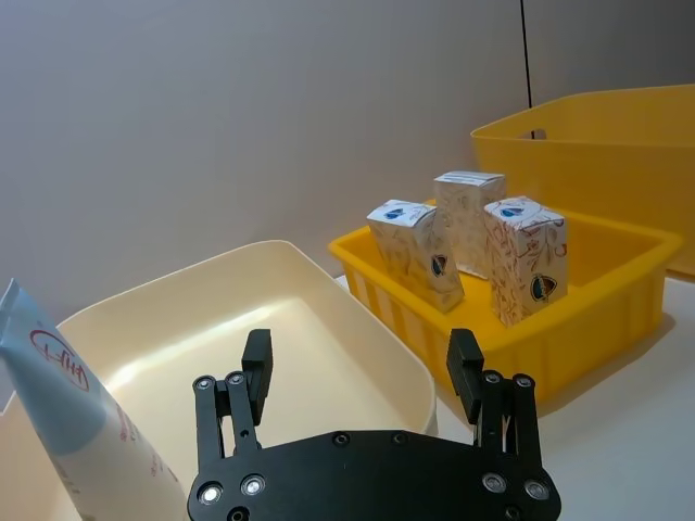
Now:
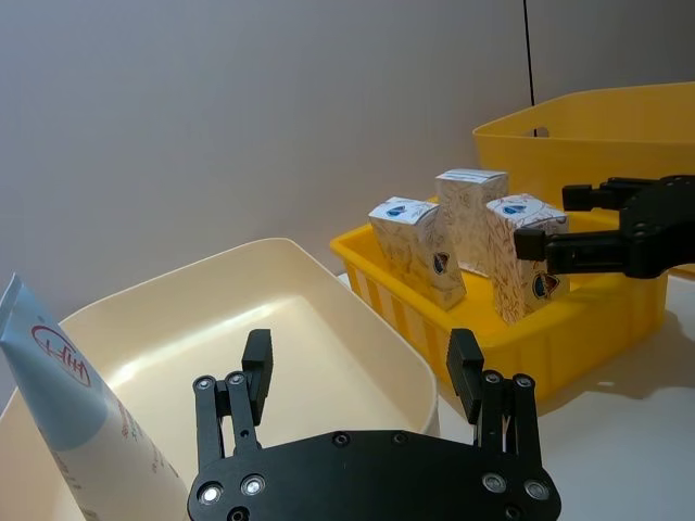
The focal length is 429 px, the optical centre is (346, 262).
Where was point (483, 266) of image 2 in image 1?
[481, 268]
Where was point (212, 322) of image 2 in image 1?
[210, 325]
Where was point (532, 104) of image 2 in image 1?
[530, 106]
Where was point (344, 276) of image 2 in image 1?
[343, 278]
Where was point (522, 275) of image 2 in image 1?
[520, 277]
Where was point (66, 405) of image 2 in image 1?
[65, 409]
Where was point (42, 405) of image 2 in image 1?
[41, 410]
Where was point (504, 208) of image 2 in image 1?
[502, 211]
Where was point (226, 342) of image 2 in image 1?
[225, 344]
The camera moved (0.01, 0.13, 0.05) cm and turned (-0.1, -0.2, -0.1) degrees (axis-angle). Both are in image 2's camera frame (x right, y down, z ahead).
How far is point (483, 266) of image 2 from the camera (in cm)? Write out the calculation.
Match in image 1: (481, 268)
Lens distortion: small
Corrected for the turn = (481, 268) rotated by (0.1, 0.2, 0.1) degrees = (483, 267)
Parallax in y = 267 − 266 = 1 px, too small to triangulate
Depth by eye ≈ 42.2 cm
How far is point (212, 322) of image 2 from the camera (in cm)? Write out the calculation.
Match in image 1: (210, 325)
Lens distortion: small
Corrected for the turn = (210, 325) rotated by (0.1, 0.2, 0.1) degrees = (212, 324)
Parallax in y = 324 − 322 = 2 px, too small to triangulate
Depth by eye ≈ 46.9 cm
